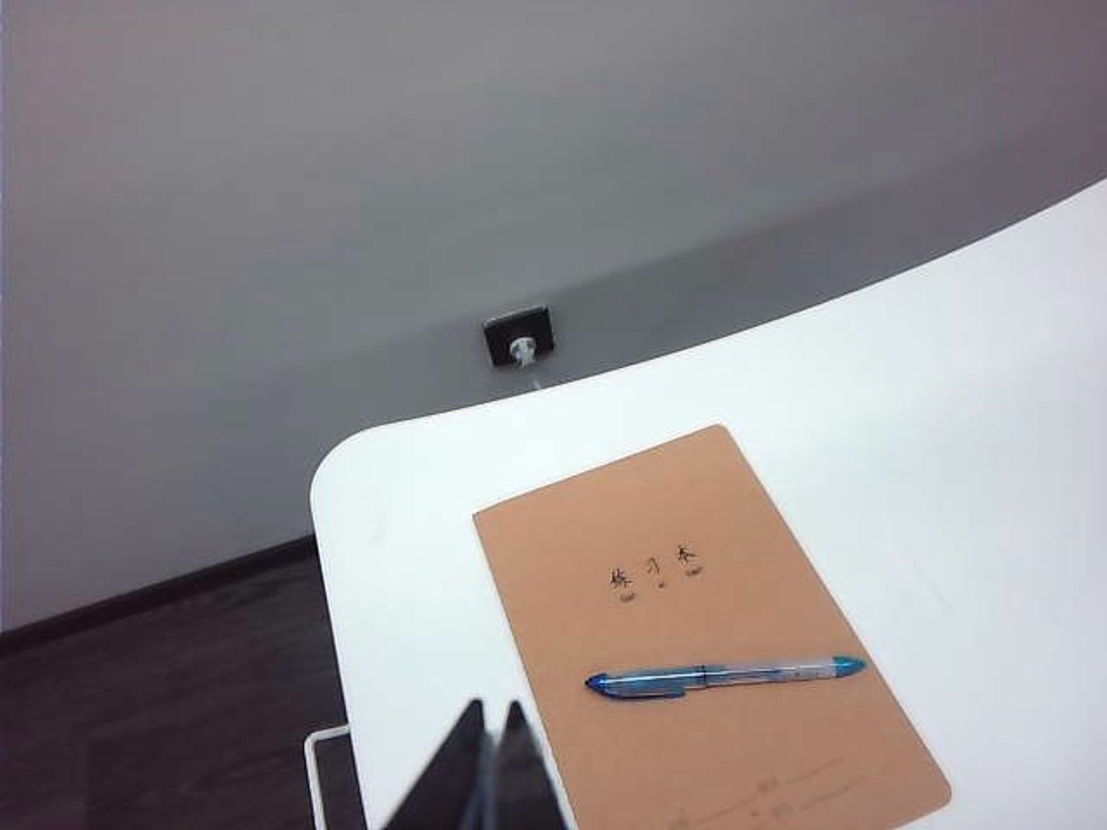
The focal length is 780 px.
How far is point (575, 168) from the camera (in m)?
0.87
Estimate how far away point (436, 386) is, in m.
1.09
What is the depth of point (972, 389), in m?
0.54
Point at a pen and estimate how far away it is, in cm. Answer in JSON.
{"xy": [635, 683], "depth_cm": 43.6}
